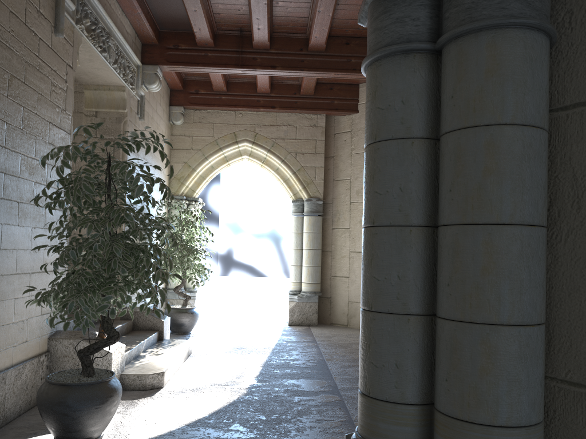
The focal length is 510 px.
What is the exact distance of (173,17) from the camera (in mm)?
5062

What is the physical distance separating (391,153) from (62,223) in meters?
1.78

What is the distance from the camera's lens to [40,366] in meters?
3.16

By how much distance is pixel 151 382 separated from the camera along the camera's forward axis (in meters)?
3.54

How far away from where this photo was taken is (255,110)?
6.94 m

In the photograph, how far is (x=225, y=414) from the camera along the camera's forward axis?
9.99 ft

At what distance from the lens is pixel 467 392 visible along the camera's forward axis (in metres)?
1.19

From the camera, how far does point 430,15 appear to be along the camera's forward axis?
1.33 metres

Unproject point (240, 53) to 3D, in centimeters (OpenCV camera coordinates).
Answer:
(-56, -202, 539)

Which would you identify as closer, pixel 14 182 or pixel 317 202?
pixel 14 182

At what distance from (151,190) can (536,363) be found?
6.25 feet

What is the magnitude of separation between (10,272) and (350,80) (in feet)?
17.0

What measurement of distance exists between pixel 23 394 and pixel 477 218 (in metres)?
2.82

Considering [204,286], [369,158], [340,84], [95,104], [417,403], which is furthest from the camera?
[204,286]

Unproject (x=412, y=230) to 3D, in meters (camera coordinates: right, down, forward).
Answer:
(0.31, -0.03, 1.33)

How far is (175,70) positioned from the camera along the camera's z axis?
18.1 feet

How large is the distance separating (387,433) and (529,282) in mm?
531

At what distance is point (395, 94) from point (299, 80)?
5754 millimetres

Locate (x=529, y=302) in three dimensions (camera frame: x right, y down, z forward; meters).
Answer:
(0.55, 0.14, 1.17)

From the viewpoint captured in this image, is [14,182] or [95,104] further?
[95,104]

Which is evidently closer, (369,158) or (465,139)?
(465,139)

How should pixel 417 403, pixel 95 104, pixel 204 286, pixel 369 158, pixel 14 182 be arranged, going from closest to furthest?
pixel 417 403, pixel 369 158, pixel 14 182, pixel 95 104, pixel 204 286

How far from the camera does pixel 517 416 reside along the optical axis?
3.80 feet
